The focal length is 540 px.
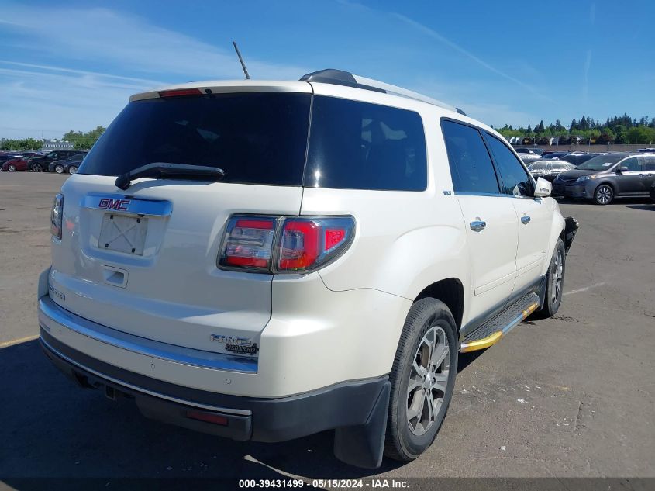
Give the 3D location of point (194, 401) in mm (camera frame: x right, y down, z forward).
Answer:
(-565, 660, 2307)

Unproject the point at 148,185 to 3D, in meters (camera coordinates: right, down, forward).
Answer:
(-0.85, -0.28, 2.57)

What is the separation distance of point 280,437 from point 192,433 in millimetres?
1243

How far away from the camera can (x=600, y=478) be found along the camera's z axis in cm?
296

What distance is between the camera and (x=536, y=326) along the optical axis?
5633 millimetres

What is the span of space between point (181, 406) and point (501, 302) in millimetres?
2796

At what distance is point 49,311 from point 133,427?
0.92 m

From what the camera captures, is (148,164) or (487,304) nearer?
(148,164)

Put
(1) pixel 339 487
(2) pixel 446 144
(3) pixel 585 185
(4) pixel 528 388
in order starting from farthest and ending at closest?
(3) pixel 585 185 → (4) pixel 528 388 → (2) pixel 446 144 → (1) pixel 339 487

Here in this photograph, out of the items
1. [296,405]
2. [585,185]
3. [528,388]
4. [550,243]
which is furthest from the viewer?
[585,185]

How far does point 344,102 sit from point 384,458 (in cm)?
198

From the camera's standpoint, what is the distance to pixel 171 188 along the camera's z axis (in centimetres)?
249

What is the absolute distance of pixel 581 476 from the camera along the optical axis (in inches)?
117

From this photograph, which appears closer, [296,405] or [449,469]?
[296,405]

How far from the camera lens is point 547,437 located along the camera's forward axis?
3367 millimetres

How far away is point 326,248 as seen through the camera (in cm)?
232

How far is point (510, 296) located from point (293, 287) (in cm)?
281

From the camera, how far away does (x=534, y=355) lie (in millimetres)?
4789

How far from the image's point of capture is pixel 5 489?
2723mm

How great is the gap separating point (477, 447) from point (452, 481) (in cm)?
42

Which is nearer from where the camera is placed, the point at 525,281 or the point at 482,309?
the point at 482,309

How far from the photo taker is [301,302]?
2.25m

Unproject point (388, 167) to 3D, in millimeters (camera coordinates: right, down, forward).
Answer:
(324, -410, 2883)
